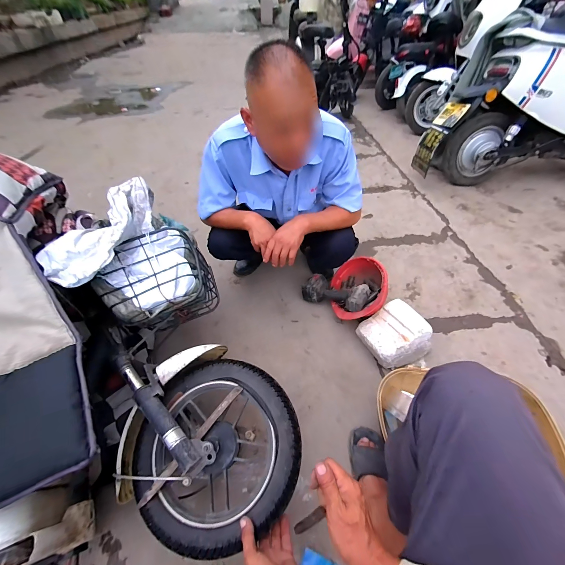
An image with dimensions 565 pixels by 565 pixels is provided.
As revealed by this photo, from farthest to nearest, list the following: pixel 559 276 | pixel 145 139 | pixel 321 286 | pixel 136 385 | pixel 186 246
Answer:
pixel 145 139, pixel 559 276, pixel 321 286, pixel 186 246, pixel 136 385

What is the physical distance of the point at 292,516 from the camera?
62.6cm

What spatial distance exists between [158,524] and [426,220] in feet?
5.131

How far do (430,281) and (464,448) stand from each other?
37.41 inches

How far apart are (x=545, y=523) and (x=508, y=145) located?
1832 mm

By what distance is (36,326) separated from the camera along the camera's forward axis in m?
0.503

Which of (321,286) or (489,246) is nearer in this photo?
(321,286)

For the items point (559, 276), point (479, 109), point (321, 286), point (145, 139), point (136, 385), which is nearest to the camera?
point (136, 385)

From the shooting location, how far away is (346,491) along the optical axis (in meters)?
0.392

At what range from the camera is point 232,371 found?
64.3 cm

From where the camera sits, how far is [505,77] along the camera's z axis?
128.6cm

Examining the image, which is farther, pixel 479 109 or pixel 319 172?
pixel 479 109

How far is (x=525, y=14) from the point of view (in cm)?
115.0

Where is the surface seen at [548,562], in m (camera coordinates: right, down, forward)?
(0.280, 0.295, 0.288)

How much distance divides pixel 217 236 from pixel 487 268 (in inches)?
45.82

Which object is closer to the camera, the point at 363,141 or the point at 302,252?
the point at 302,252

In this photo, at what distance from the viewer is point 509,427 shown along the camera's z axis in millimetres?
335

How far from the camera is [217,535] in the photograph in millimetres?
502

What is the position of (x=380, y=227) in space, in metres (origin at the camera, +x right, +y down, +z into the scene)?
(0.520, -0.293, 1.430)

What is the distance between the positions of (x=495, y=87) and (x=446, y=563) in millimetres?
1799

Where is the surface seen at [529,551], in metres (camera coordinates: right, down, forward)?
(0.268, 0.292, 0.296)

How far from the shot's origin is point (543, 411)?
641 millimetres

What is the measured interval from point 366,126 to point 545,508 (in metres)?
2.630
